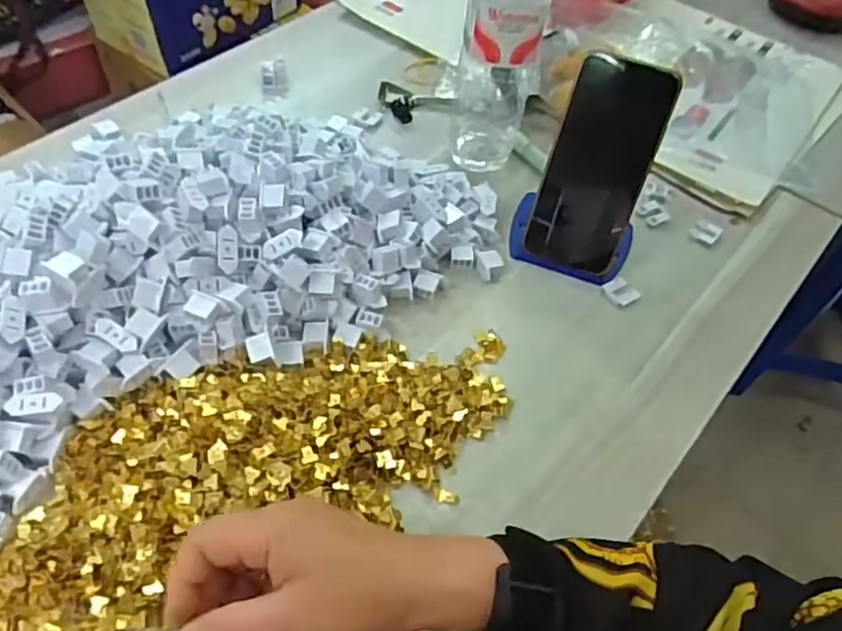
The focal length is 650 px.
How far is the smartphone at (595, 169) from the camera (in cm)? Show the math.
Edges: (631, 58), (561, 274)
Real size parallel to the image plane ≈ 17.9 cm
Size in pixels = √((631 − 561)² + (274 − 58)²) = 227 px
Depth = focal length × real size / size in pixels = 650 × 17.9 / 227 = 51.3 cm
